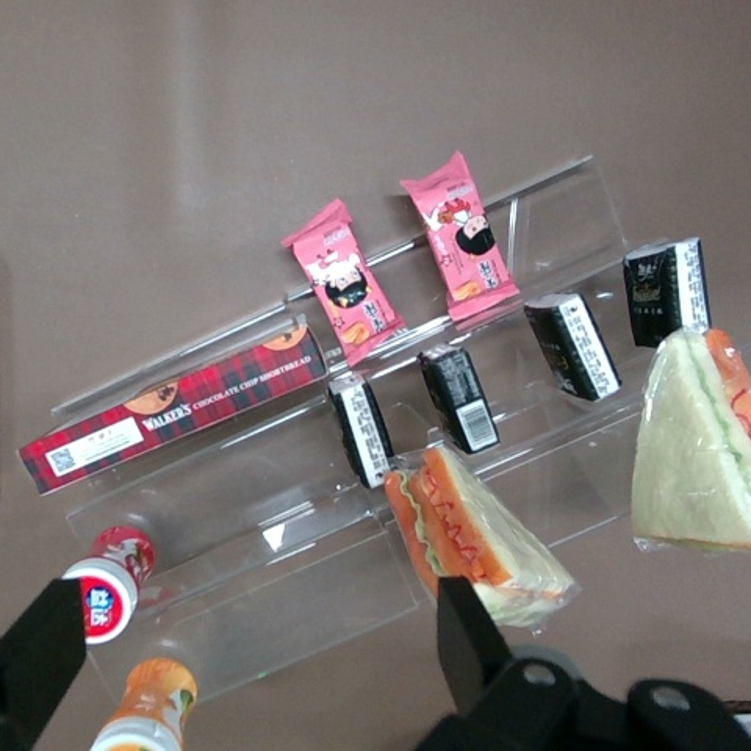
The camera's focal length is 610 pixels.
Distance the end effector must still advance to draw level with the sandwich at (712, 484)? Tell me briefly.
=> Around 18.1 cm forward.
Should the end effector go left or right so it's aligned with the sandwich at (712, 484)? Tell me briefly.
=> Right, I think.
